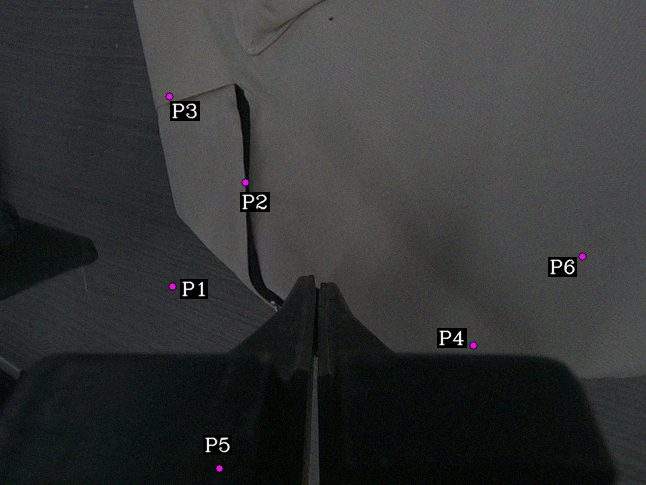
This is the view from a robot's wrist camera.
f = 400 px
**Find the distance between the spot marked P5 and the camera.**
Looks like 2.9 centimeters.

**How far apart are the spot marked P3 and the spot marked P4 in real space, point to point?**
It's about 22.8 centimeters.

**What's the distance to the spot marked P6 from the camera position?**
It's 16.3 centimeters away.

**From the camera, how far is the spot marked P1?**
Somewhere near 27.8 centimeters.

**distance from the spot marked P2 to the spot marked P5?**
Just about 21.2 centimeters.

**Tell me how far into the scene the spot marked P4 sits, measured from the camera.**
That's 18.9 centimeters.

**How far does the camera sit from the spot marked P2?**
23.1 centimeters.

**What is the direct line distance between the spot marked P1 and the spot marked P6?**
~24.5 centimeters

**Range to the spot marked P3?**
Looks like 24.7 centimeters.

